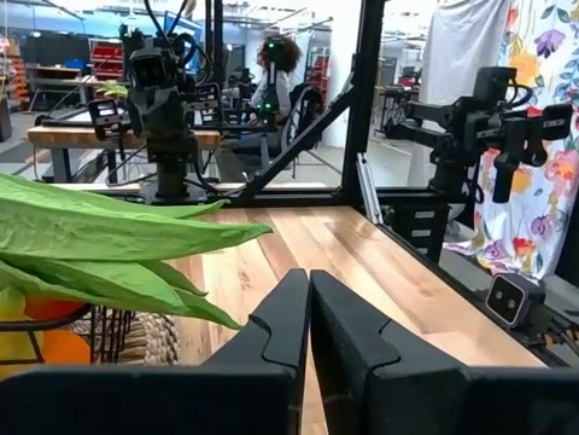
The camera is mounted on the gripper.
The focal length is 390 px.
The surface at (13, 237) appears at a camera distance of 18.2 cm.
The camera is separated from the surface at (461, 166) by 85.5 cm.
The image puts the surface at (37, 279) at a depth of 18.4 cm.
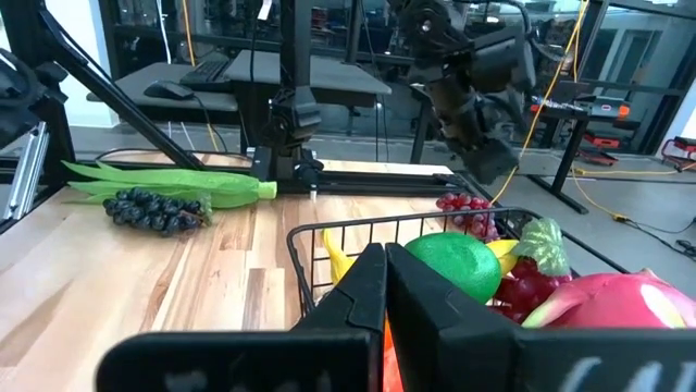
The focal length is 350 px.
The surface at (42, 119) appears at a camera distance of 51.7 cm.
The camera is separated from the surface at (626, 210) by 287.2 cm.
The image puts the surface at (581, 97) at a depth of 246.6 cm.
